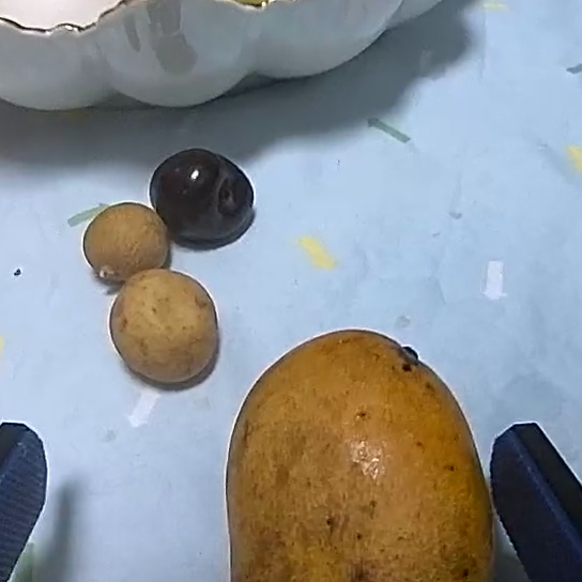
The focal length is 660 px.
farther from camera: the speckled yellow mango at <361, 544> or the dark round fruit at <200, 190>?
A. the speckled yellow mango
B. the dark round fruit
B
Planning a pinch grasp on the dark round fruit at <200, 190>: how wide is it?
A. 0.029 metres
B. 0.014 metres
A
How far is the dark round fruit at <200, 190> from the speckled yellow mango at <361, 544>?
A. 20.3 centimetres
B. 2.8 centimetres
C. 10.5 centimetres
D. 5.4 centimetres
C
